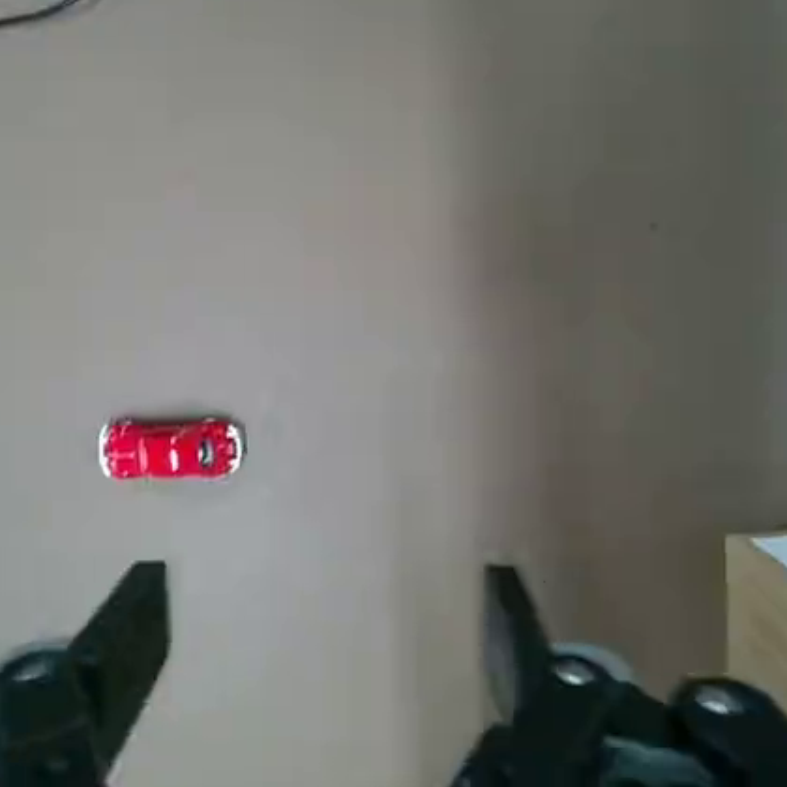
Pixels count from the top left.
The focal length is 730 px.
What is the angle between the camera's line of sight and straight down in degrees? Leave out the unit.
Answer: 9
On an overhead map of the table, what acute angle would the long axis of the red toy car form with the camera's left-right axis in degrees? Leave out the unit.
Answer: 1
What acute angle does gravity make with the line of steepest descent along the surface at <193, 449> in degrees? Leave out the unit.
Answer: 83
